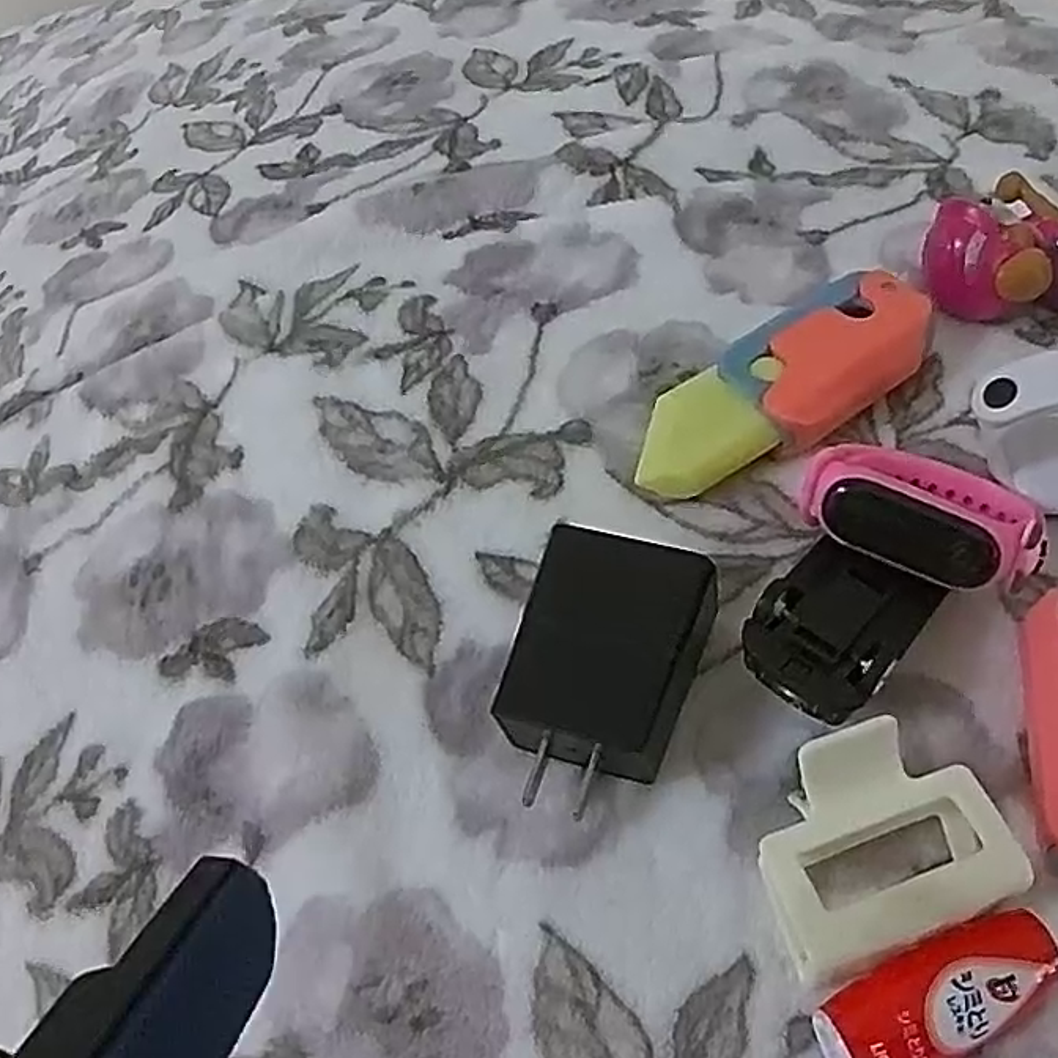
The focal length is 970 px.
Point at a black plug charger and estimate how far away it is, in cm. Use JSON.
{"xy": [614, 627], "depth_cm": 22.7}
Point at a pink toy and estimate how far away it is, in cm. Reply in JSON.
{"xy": [1008, 251], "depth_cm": 28.9}
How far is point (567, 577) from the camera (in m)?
0.23
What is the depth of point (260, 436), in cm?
30.1
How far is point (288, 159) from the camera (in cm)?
39.5
